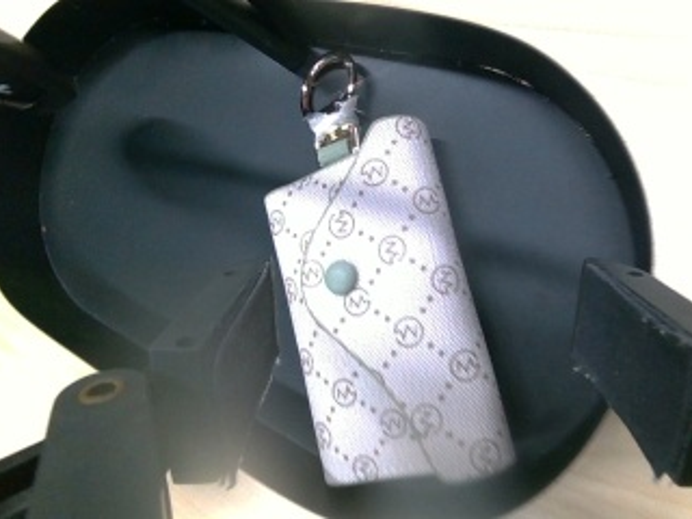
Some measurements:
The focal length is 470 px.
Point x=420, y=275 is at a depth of thirteen centimetres.
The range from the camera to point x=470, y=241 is fifteen centimetres.
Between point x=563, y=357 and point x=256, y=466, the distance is ten centimetres.
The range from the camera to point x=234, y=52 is twenty centimetres.
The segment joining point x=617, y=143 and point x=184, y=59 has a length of nineteen centimetres.
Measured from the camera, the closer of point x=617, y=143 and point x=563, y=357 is point x=617, y=143.
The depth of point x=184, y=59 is twenty-two centimetres.
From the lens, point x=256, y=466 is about sixteen centimetres away.
